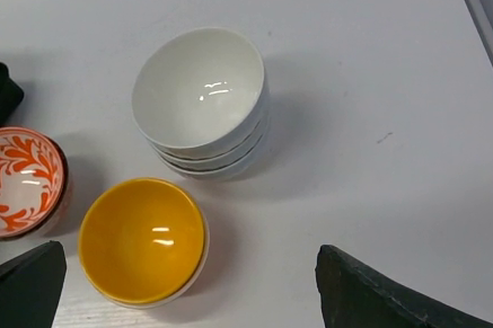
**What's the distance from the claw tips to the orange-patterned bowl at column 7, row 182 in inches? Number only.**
14.9

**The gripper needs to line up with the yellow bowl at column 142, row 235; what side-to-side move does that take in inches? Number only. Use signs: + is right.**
-2.1

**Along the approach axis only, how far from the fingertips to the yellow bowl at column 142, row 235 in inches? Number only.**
6.3

